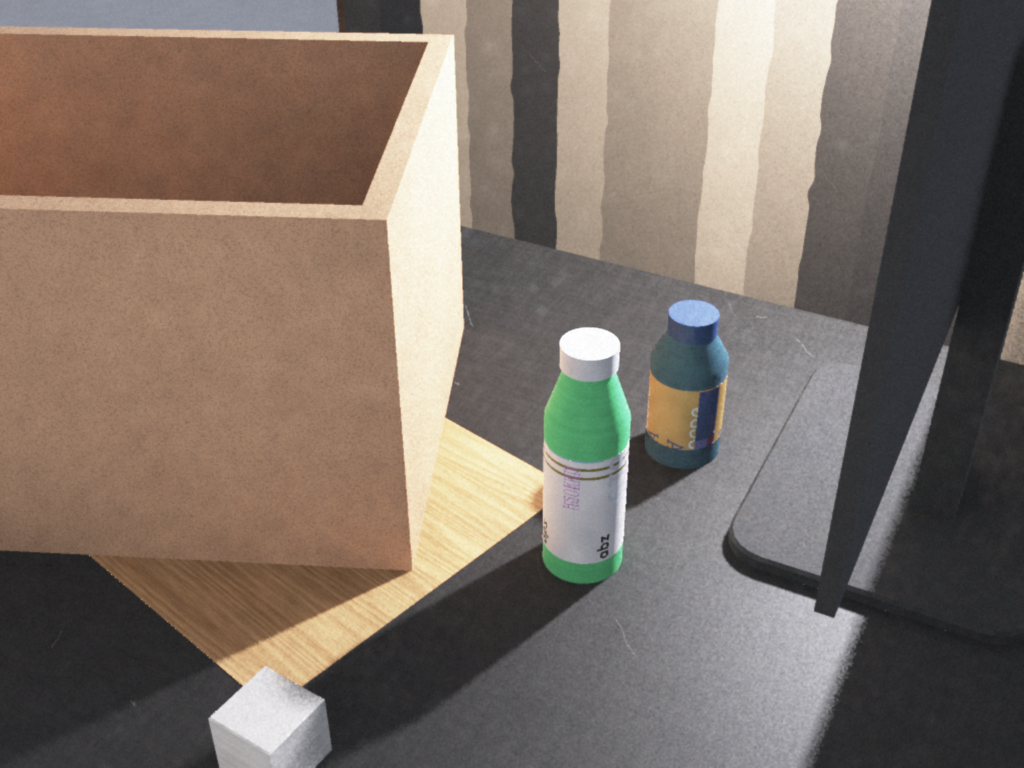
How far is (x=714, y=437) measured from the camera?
742 millimetres

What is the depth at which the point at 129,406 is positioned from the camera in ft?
2.039

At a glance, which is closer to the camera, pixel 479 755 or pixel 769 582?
pixel 479 755

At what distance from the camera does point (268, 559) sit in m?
0.677

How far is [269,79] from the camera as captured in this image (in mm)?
773

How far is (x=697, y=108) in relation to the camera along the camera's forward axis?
1114 mm

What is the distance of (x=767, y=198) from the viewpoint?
1126 mm

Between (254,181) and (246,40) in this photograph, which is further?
(254,181)

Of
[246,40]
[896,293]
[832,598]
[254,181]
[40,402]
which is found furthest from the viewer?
[254,181]

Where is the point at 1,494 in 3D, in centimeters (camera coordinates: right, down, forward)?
(-28.5, 6.2, 66.4)

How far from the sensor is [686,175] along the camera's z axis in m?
1.155

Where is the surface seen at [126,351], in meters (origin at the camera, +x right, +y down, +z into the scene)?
(-0.195, -0.016, 0.602)

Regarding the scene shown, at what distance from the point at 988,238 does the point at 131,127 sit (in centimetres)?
54.3

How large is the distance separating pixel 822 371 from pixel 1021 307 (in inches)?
13.66

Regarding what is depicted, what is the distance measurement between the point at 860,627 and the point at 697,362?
177mm

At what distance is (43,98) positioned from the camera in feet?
2.600

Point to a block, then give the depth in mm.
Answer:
(271, 725), 538 mm

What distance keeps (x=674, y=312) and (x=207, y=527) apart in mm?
298
